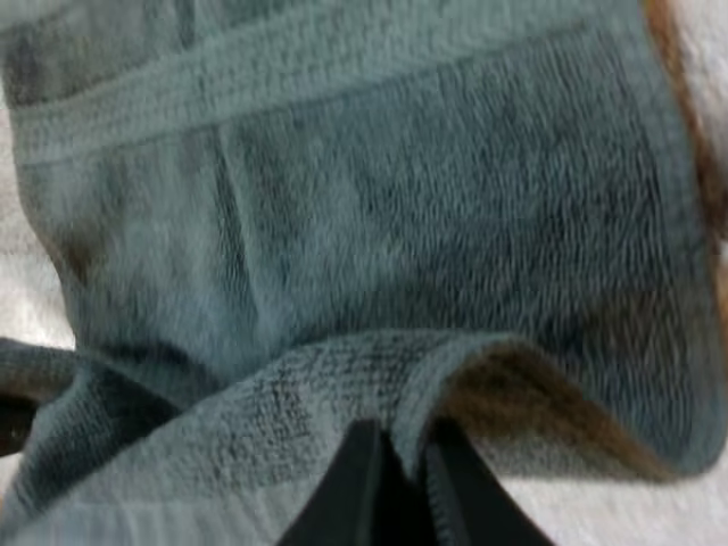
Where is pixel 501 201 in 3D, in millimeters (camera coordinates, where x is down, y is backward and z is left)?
(-16, -134, -25)

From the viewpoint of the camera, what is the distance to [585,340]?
0.428 ft

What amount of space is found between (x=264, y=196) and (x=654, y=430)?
10.0 centimetres

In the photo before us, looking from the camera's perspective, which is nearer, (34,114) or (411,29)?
(411,29)

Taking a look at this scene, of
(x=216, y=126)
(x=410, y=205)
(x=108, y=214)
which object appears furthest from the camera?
(x=108, y=214)

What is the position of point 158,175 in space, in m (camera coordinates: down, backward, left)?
(-0.030, -0.191, 0.059)

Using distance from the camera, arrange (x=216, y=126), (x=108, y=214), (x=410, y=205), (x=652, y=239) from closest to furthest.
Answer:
(x=652, y=239), (x=410, y=205), (x=216, y=126), (x=108, y=214)

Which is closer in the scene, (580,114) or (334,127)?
(580,114)

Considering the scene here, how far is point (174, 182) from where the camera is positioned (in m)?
0.188

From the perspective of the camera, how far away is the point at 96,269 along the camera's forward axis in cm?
21.3

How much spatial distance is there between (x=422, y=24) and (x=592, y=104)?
3.9cm

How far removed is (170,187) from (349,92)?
6.5cm

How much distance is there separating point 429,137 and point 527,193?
0.080 ft

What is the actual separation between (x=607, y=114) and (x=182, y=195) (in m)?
0.113

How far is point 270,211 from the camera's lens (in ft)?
0.553

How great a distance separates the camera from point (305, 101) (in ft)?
0.517

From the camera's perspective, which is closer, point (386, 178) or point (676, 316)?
point (676, 316)

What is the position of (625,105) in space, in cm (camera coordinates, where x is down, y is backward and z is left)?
(-3.1, -12.0, -4.4)

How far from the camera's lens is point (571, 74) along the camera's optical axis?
124mm

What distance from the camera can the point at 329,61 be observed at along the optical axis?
0.153 m

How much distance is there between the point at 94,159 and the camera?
0.672 ft

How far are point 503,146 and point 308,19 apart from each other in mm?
54

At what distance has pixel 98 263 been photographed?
0.695ft
